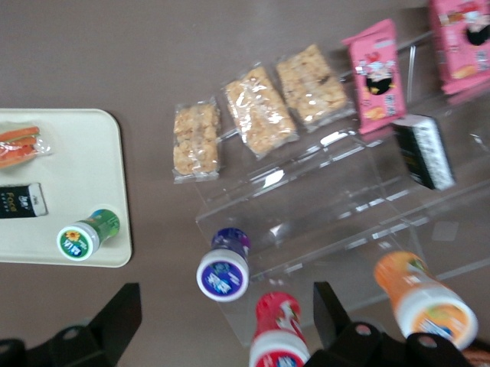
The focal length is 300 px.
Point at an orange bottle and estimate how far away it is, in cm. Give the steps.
Pixel: (423, 300)
Opposite edges: (399, 327), (442, 284)
Span in pixels = √((442 − 399)² + (327 − 284)²) = 61 px
Physical span ≈ 5.3 cm
Depth = focal length × physical span / span in pixels = 300 × 5.3 / 61 = 26.1 cm
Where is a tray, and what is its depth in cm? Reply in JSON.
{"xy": [69, 168], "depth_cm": 47.9}
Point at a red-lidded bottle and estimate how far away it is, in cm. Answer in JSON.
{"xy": [279, 341], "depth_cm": 26.1}
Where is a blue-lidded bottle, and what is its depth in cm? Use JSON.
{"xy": [223, 268], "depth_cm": 30.8}
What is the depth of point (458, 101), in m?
0.36
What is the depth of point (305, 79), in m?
0.38
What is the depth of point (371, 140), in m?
0.38
